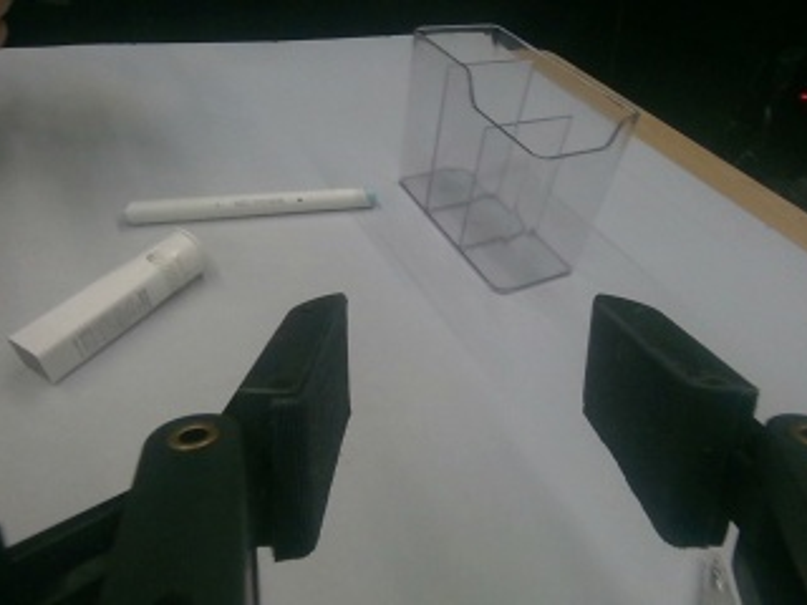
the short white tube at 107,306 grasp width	24 millimetres
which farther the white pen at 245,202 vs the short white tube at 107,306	the white pen
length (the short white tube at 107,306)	87 millimetres
